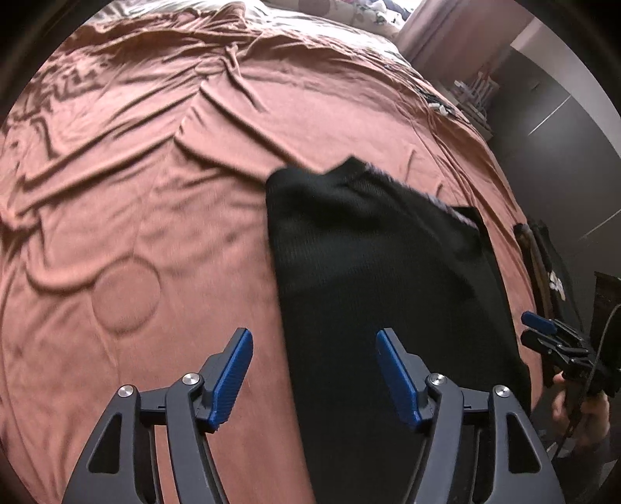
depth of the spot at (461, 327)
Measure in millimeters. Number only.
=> 188
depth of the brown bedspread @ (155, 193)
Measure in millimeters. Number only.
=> 160
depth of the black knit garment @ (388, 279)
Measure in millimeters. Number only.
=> 179
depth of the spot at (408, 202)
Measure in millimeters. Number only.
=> 207
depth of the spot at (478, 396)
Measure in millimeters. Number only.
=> 63
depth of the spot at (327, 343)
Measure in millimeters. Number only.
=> 147
